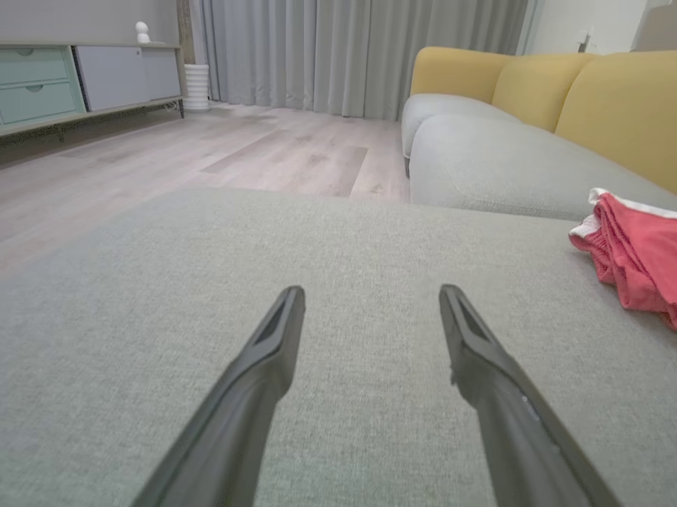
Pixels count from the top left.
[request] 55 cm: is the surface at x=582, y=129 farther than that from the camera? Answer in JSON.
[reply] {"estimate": true}
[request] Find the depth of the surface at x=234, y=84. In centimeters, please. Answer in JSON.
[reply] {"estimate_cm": 368}
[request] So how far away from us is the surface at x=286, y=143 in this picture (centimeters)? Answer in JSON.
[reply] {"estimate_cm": 234}
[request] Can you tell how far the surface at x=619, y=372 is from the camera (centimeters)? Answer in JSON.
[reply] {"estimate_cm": 19}
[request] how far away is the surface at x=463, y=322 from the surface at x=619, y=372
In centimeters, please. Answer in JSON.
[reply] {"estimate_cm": 19}
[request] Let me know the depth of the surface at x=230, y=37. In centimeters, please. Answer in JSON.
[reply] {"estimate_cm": 349}
